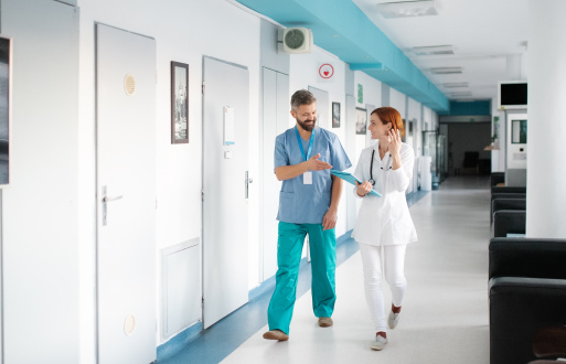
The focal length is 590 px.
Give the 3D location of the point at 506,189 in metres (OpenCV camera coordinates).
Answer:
(3.07, 0.10, 8.13)

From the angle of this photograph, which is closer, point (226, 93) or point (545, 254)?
point (545, 254)

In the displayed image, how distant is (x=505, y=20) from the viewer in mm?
7781

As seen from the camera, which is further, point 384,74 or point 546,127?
point 384,74

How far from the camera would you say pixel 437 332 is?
13.8 feet

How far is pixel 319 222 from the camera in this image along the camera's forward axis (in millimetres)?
4082

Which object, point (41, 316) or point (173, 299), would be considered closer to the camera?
point (41, 316)

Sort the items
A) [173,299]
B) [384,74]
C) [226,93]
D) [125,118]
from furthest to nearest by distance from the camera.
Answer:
[384,74] → [226,93] → [173,299] → [125,118]

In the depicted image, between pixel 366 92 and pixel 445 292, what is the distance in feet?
18.7

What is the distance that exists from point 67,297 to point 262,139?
291cm

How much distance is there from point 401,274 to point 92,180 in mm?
2063

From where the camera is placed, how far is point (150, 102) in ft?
12.0

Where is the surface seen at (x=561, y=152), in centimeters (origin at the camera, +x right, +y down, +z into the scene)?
(201, -21, 429)

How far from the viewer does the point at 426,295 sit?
5247 mm

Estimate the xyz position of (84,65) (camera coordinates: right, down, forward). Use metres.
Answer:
(-1.05, -0.62, 3.09)

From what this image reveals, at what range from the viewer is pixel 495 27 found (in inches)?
324

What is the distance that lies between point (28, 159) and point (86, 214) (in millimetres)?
542

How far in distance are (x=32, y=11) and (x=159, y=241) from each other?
1.70m

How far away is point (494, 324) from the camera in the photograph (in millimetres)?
3065

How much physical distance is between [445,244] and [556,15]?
422 centimetres

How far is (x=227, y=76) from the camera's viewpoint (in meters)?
4.76

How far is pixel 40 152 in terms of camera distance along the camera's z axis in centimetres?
277

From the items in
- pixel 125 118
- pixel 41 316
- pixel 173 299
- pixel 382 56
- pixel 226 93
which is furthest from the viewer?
pixel 382 56
